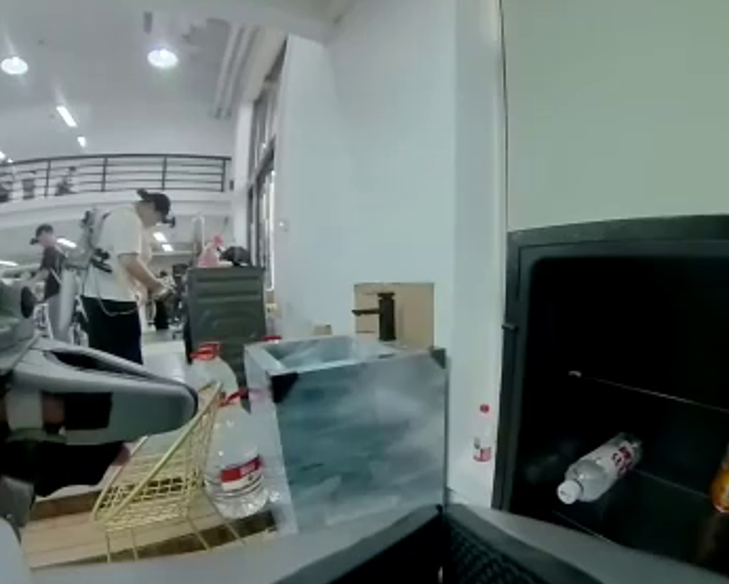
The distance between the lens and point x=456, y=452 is 0.94 metres.
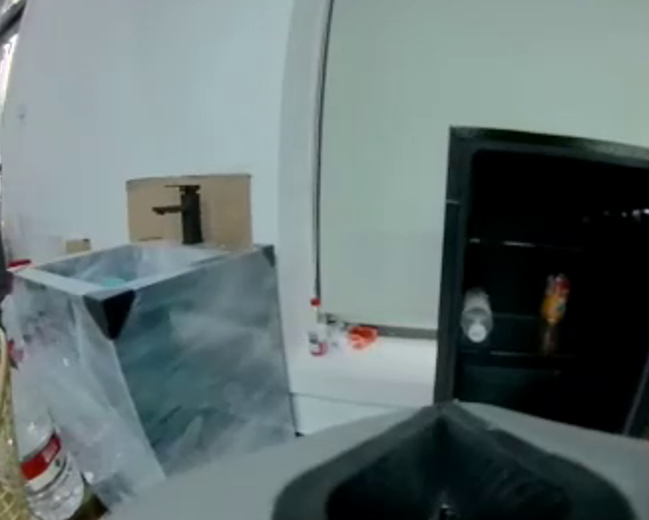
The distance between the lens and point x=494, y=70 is 0.77 metres.
